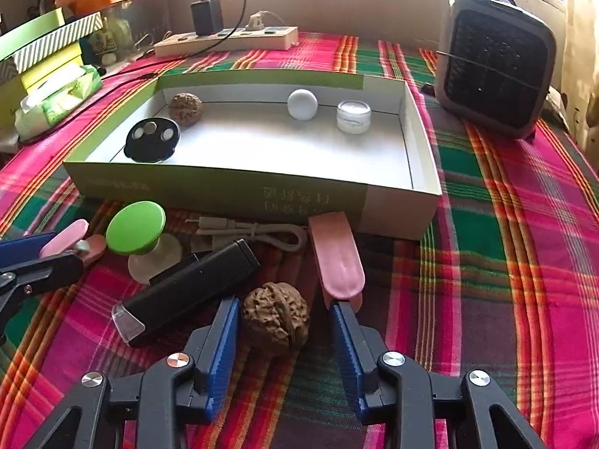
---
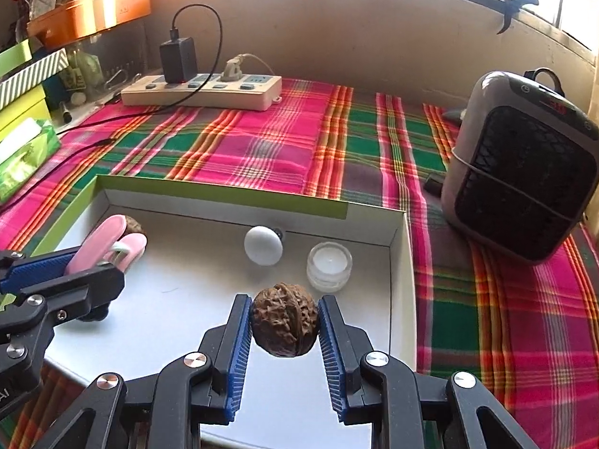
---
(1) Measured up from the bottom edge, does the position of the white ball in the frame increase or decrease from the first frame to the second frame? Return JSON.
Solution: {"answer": "decrease"}
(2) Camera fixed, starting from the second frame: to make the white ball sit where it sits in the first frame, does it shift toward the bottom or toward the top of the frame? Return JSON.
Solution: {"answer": "toward the top"}
